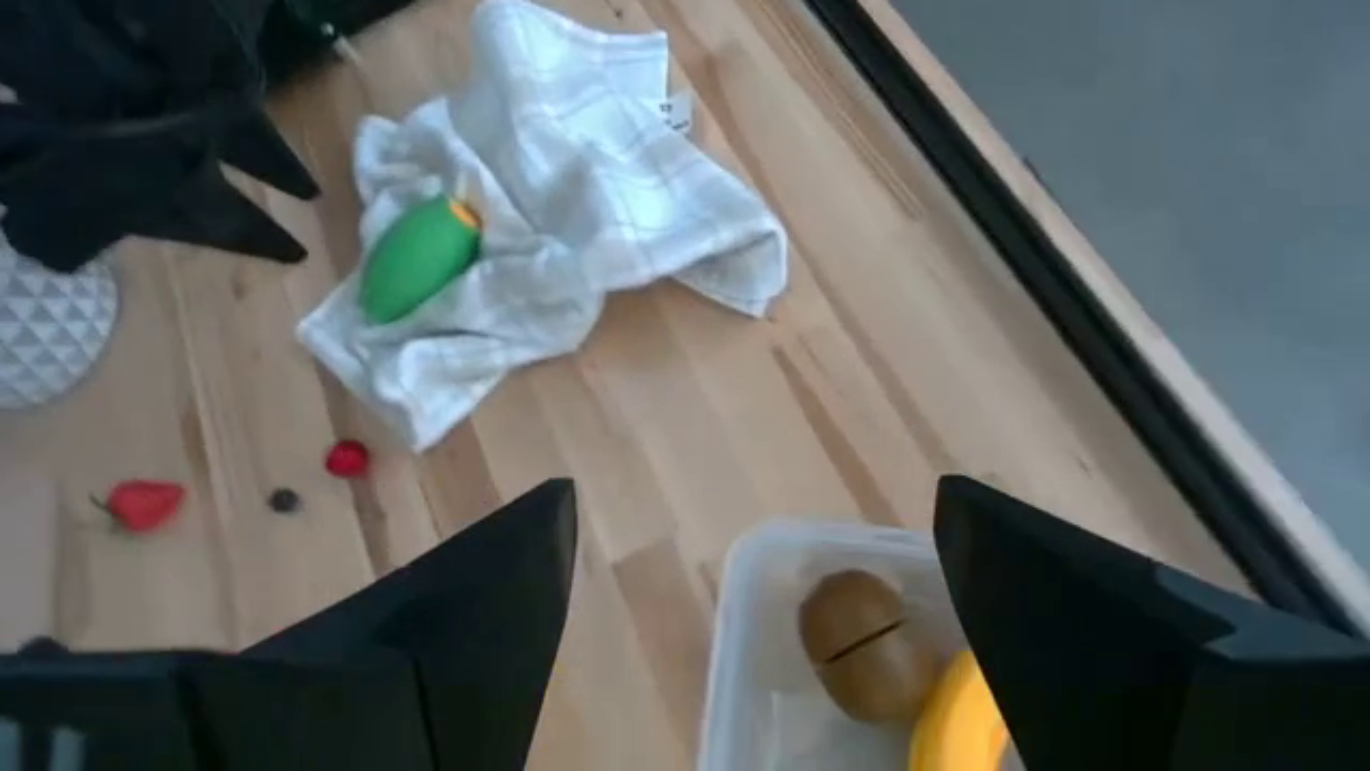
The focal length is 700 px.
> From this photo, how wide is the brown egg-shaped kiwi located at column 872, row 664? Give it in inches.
1.8
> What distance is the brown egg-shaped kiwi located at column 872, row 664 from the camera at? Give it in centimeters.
30.4
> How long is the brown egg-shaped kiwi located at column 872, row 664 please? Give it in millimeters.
78
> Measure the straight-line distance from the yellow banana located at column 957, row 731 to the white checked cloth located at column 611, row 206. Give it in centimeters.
30.2
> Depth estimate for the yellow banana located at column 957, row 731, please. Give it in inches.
11.7
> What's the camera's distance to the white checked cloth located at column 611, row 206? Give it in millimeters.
374
